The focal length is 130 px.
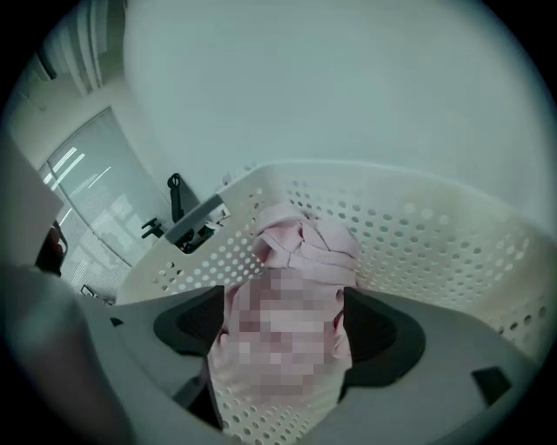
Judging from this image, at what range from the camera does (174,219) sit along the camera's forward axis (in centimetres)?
150.1

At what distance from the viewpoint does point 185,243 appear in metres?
1.825

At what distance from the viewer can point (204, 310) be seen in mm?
59

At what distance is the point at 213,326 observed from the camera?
0.210ft

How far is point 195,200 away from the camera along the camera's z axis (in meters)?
1.615

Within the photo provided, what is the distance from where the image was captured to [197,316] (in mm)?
52

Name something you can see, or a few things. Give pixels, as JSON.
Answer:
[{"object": "pink clothes", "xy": [305, 243]}, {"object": "basket", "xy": [418, 235]}]

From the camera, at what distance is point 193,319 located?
0.050 metres

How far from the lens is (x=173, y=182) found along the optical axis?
1.323 metres
